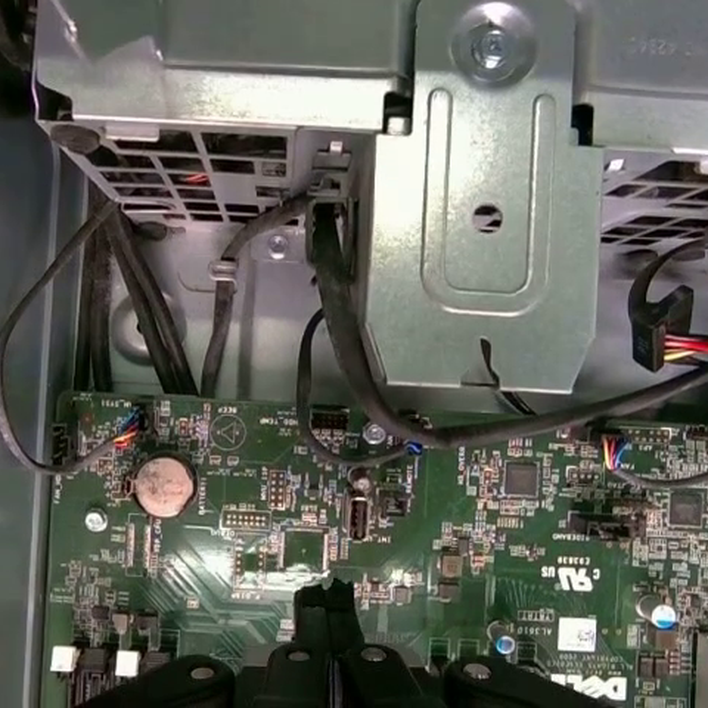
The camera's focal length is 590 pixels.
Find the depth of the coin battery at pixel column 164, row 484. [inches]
About 7.7 in.
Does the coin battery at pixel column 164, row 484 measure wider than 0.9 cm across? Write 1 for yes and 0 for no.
1
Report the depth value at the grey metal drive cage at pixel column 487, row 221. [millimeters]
About 121 mm.
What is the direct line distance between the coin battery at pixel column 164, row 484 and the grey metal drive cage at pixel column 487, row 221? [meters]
About 0.131 m.
